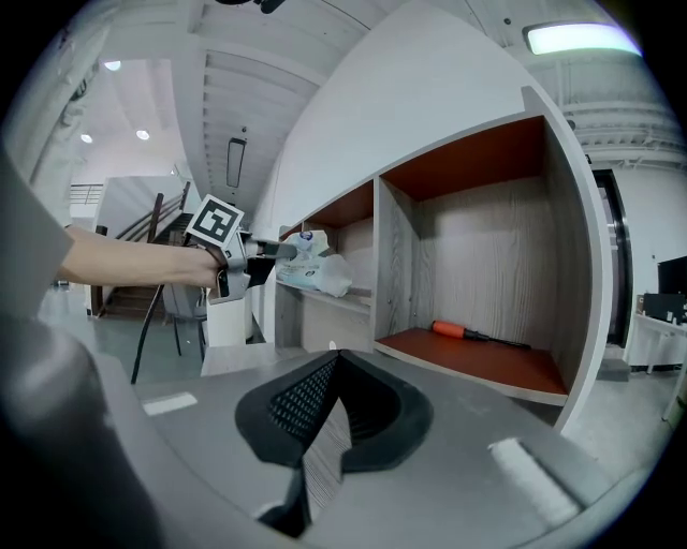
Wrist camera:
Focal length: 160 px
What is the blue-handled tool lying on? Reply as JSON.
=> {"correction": "the tool's handle is orange, not blue", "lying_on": "reddish-brown shelf"}
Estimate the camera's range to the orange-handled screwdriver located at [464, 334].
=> 220 millimeters
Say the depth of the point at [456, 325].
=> 238 millimeters
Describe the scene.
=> A wide-angle view from a gripper shows a shelf unit with open compartments, one holding a tool with a long dark shaft. On the left, an arm reaches in with another gripper carrying a square marker, holding a plastic-wrapped package by the shelves. Behind are stairs, white walls and a high ceiling with lights.
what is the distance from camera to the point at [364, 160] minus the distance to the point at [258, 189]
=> -2398 millimeters
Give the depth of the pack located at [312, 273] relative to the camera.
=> 274 millimeters
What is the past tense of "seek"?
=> It is "sought".
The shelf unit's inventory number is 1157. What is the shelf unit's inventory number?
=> It is 1157.
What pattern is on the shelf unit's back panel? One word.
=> Woodgrain
